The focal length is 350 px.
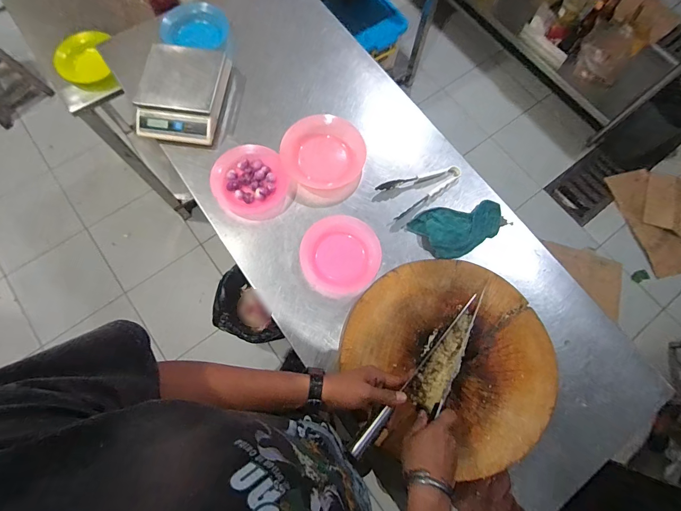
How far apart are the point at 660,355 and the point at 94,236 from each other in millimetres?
2614

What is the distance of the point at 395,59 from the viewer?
1727mm

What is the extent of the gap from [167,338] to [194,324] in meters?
0.13

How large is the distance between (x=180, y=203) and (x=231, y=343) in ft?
2.18

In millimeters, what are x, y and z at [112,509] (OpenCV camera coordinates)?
(-133, 148, 201)

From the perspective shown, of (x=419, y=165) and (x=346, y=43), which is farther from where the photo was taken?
(x=346, y=43)

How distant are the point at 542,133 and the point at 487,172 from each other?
39.0cm

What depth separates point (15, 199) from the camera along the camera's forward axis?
161.2cm

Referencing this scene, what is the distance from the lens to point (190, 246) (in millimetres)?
1593

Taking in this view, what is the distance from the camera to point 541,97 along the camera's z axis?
182.6cm

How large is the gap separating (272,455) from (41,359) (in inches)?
8.46

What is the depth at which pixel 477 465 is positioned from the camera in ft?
1.87

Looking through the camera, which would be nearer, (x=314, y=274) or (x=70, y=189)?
(x=314, y=274)

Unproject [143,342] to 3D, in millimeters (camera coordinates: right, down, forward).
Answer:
(-233, 103, 411)

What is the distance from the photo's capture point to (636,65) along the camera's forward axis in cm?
153.7

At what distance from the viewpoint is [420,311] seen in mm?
656

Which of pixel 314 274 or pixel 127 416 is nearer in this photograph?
pixel 127 416

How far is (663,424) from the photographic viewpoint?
1397mm

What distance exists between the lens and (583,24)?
5.387ft

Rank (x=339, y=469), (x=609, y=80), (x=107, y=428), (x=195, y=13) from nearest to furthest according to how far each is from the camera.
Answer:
(x=107, y=428) → (x=339, y=469) → (x=195, y=13) → (x=609, y=80)

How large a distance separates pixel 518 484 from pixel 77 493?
0.71 meters

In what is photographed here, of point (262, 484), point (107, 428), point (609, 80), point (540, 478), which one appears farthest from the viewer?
point (609, 80)

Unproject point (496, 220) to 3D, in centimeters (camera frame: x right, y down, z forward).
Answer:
(35.5, -8.0, 78.5)
